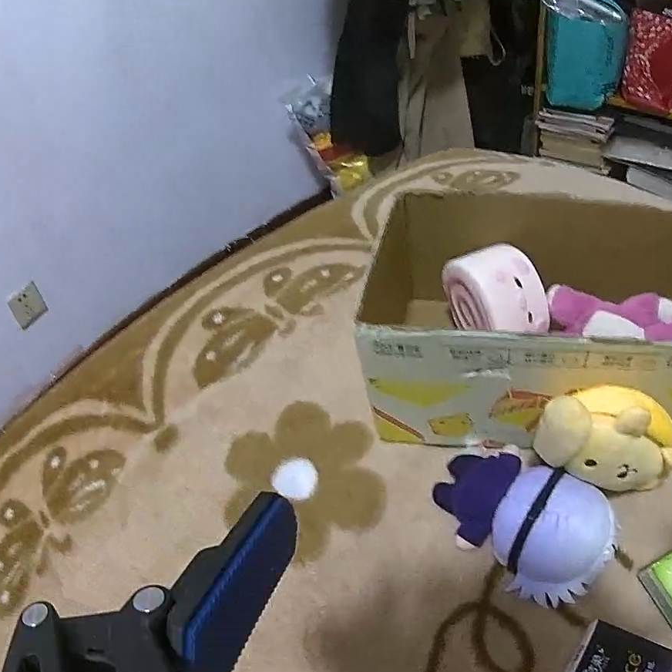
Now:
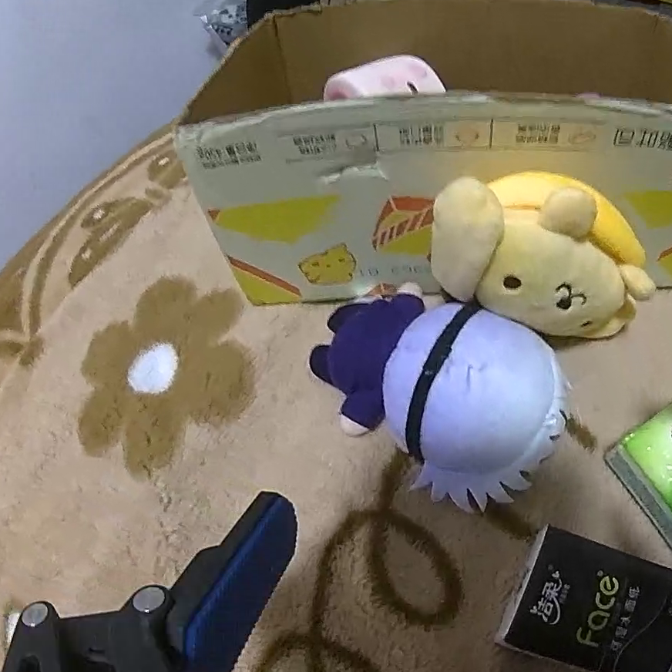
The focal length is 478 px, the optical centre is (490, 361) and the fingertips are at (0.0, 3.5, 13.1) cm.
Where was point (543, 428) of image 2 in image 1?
[600, 556]
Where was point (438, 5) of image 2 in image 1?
[537, 204]
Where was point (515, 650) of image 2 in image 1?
out of view
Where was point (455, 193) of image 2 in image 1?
[562, 407]
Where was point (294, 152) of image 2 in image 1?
[448, 356]
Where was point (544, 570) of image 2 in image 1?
[594, 647]
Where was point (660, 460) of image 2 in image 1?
out of view
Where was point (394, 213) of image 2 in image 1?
[509, 399]
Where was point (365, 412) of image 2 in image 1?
[475, 535]
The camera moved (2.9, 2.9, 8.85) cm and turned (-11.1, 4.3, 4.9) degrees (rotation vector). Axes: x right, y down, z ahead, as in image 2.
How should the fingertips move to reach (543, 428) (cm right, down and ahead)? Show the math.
Match in image 1: (600, 556)
Lens distortion: too large to triangulate
Depth ≈ 17.6 cm
Right of the camera = (x - centre x) × depth / focal length = (543 - 490) × 17.6 / 478 = 2.0 cm
Down from the camera = (y - centre y) × depth / focal length = (428 - 361) × 17.6 / 478 = 2.5 cm
Offset = (right, down, depth) - fingertips = (2.0, 2.5, 17.6) - (0.0, 3.5, 13.1) = (2.0, -1.0, 4.5) cm
Between the fingers? no
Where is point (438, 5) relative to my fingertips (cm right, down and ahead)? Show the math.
Match in image 1: (537, 204)
Lens distortion: too large to triangulate
Depth ≈ 21.9 cm
Right of the camera ≈ -3.0 cm
Down from the camera ≈ -20.7 cm
Offset = (right, down, depth) - fingertips = (-3.0, -20.7, 21.9) - (0.0, 3.5, 13.1) = (-3.0, -24.2, 8.8) cm
Between the fingers? no
